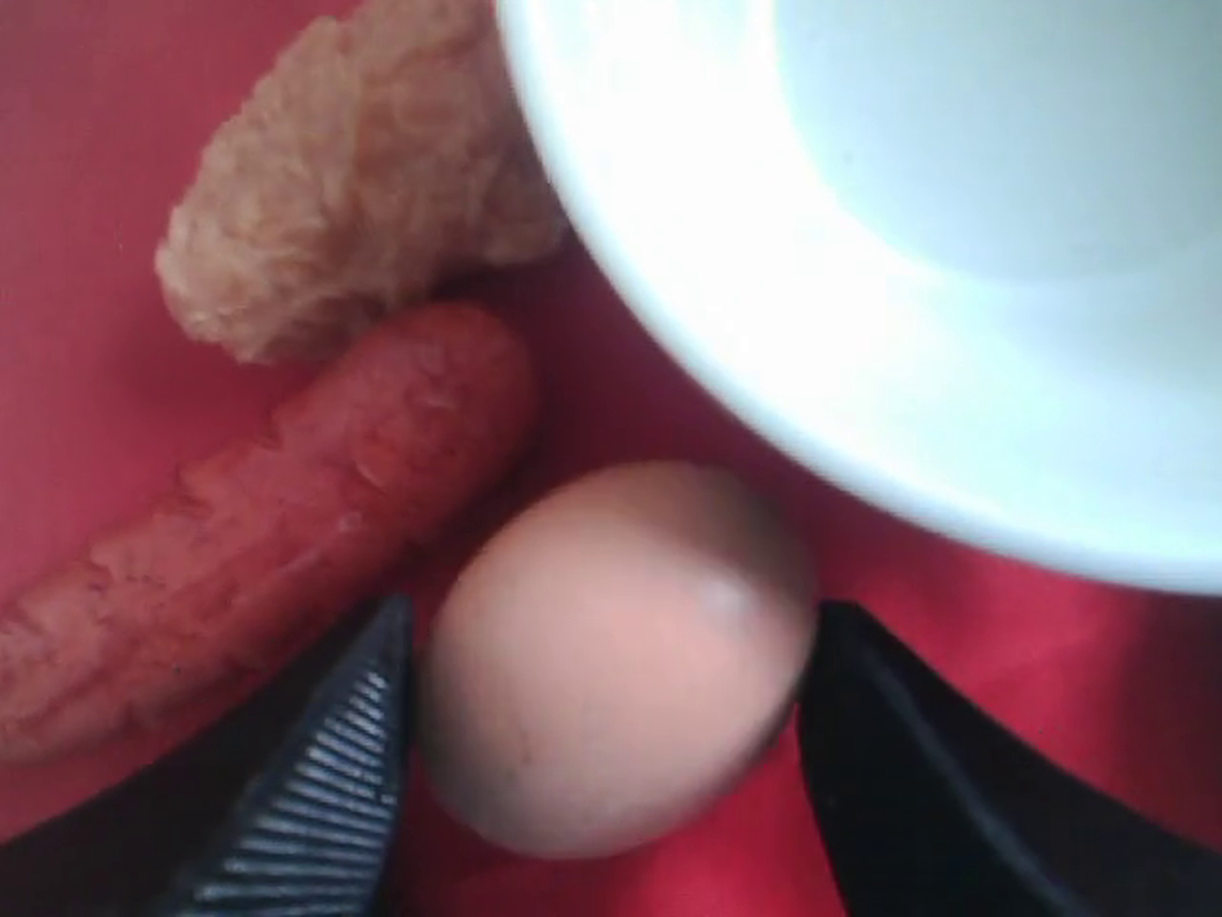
Measured horizontally, which side edge of the photo is a shorter distance from the red sausage: right or left? left
If a robot asked for the leftmost of the red sausage and the brown egg at <617, 650> picked the red sausage, did it make a mistake? no
